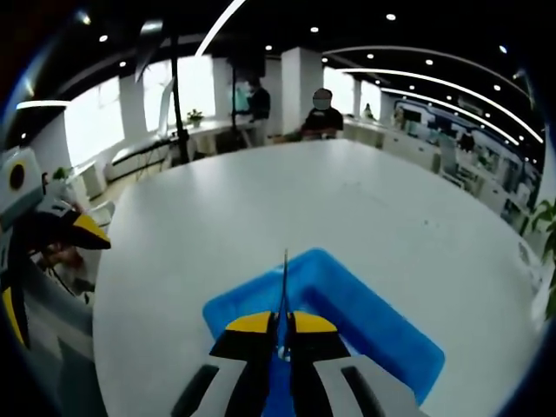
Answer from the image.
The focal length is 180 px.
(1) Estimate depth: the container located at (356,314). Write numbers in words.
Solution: fourteen centimetres
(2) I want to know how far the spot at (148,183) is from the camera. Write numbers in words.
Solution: forty-eight centimetres
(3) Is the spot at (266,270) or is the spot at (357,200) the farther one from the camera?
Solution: the spot at (357,200)
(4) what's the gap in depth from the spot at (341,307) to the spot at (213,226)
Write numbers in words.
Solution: fourteen centimetres
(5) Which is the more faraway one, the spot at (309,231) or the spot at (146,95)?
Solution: the spot at (146,95)
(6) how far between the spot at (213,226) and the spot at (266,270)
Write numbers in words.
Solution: thirteen centimetres
